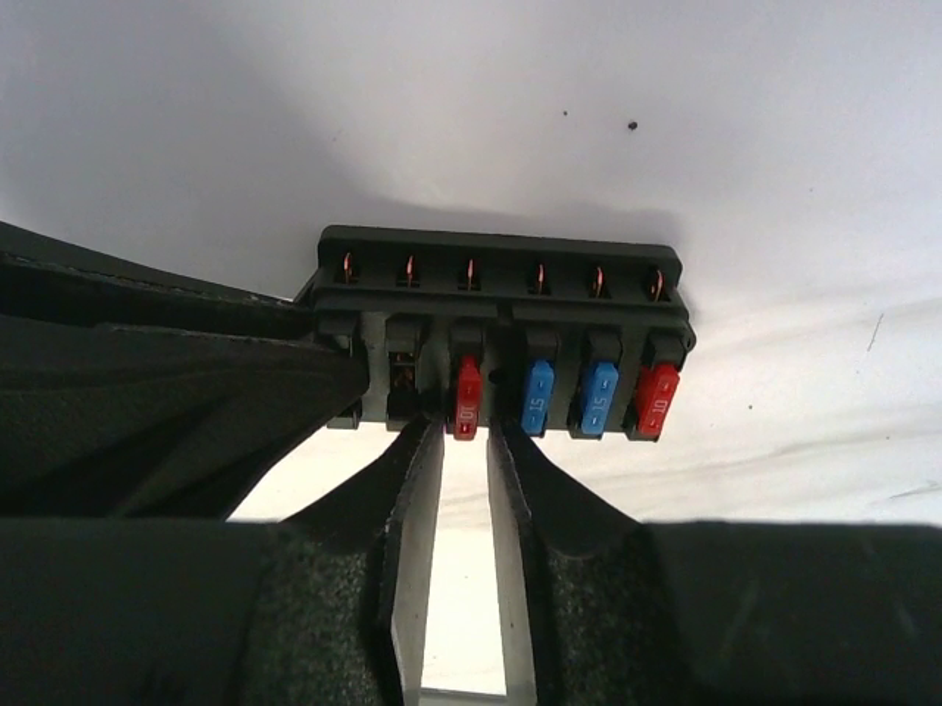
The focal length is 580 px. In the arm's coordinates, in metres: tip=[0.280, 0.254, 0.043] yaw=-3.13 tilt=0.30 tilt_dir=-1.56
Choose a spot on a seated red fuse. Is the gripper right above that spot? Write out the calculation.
Seated red fuse: pixel (467, 394)
Where the gripper would land: (453, 426)
Error right in the image ≈ 0.004 m
Error up in the image ≈ 0.015 m
Image right, in the arm's axes = (cos(yaw), sin(yaw)) = (cos(-3.13), sin(-3.13)) = (-1.000, -0.012)
Image up, in the arm's axes = (-sin(yaw), cos(yaw)) = (0.012, -1.000)
Move = error right × image right + error up × image up = 0.004 × (-1.000, -0.012) + 0.015 × (0.012, -1.000) = (-0.004, -0.015) m
Target = tip + move = (0.280, 0.254) + (-0.004, -0.015) = (0.276, 0.239) m
Distance to move = √((-0.004)² + (-0.015)²) = 0.016 m
Lined up (within 0.02 m)? 0.016 < 0.02, so yes
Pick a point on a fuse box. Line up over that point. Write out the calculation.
Fuse box: pixel (501, 331)
Where the gripper would land: (453, 426)
Error right in the image ≈ 0.012 m
Error up in the image ≈ 0.026 m
Image right, in the arm's axes = (cos(yaw), sin(yaw)) = (cos(-3.13), sin(-3.13)) = (-1.000, -0.012)
Image up, in the arm's axes = (-sin(yaw), cos(yaw)) = (0.012, -1.000)
Move = error right × image right + error up × image up = 0.012 × (-1.000, -0.012) + 0.026 × (0.012, -1.000) = (-0.012, -0.026) m
Target = tip + move = (0.280, 0.254) + (-0.012, -0.026) = (0.268, 0.228) m
Distance to move = √((-0.012)² + (-0.026)²) = 0.029 m
Lined up before the move (within 0.02 m)? 0.029 ≥ 0.02, so no
